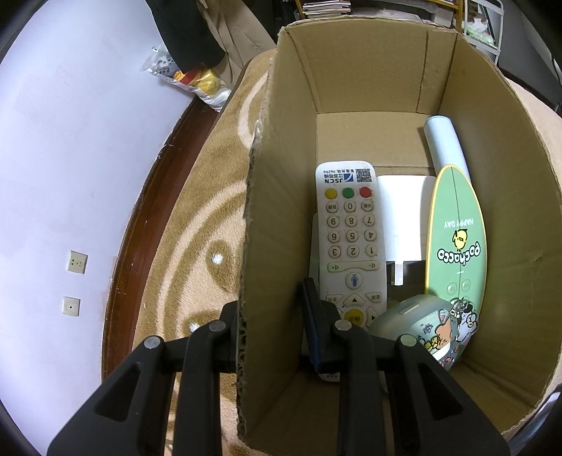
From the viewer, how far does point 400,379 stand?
51 mm

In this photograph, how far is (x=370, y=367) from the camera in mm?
54

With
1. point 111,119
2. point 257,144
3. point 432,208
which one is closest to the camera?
point 257,144

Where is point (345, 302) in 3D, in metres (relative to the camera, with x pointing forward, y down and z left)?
(0.118, 0.043, -0.039)

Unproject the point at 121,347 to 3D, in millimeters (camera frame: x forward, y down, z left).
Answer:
(762, 607, 803)

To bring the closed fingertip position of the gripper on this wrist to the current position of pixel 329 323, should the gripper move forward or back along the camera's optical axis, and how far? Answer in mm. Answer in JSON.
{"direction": "back", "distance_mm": 47}

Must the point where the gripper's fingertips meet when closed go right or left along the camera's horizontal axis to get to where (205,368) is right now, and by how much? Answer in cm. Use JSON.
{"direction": "left", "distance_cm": 2.2}

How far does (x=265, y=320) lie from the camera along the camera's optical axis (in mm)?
80

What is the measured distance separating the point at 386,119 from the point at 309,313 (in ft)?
0.635

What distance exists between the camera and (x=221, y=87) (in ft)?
2.649

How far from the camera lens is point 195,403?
0.041m

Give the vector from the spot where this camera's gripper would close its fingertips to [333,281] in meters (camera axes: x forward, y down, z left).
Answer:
(-0.007, -0.004, -0.033)

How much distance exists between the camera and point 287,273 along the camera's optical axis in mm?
103

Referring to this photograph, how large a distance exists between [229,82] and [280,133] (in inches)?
37.43

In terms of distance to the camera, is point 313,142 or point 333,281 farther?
point 313,142

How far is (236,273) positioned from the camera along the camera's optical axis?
197 millimetres

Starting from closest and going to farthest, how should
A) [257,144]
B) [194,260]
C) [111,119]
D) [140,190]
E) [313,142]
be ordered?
1. [257,144]
2. [313,142]
3. [194,260]
4. [111,119]
5. [140,190]

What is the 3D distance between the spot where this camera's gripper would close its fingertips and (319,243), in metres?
0.036

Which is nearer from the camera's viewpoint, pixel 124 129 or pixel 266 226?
pixel 266 226

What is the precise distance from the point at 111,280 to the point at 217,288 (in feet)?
3.013

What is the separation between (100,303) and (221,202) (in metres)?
0.958

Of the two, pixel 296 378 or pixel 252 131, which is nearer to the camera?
pixel 296 378

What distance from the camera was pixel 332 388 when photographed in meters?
0.107

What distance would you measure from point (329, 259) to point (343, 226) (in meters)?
0.022

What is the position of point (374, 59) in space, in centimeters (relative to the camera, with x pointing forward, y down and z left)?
(12.2, -13.8, -7.8)

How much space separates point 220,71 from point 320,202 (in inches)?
36.39

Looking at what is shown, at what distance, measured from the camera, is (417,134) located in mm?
161
